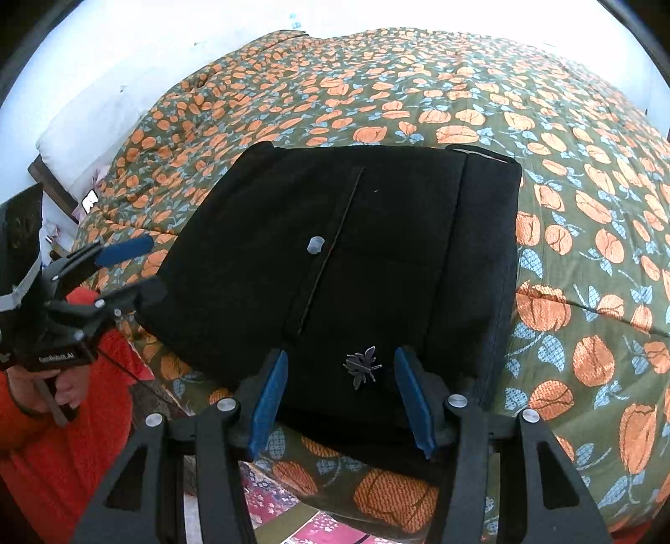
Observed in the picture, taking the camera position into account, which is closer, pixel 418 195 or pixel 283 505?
pixel 418 195

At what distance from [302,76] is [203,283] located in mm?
763

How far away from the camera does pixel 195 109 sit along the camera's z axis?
62.7 centimetres

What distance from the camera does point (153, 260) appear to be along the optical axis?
276 mm

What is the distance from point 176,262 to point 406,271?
21.4 cm

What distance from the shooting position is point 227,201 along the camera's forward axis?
22.5 cm

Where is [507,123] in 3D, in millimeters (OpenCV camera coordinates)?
(221, -216, 233)

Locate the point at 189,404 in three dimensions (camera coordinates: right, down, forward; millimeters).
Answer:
(-113, 88, 156)

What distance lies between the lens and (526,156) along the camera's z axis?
0.198m

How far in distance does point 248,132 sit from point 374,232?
0.461 meters

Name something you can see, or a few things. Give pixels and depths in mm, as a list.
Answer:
- small metal insect-shaped ornament [362,366]: 119 mm
- small pale button [314,245]: 151 mm

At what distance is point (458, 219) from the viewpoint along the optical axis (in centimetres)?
12.4

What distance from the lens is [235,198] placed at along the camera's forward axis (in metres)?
0.220

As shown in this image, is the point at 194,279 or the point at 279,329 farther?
the point at 194,279

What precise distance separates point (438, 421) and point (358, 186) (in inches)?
5.54

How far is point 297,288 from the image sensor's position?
146 mm

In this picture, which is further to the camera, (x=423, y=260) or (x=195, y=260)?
(x=195, y=260)

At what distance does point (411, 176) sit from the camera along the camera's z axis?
0.144 m
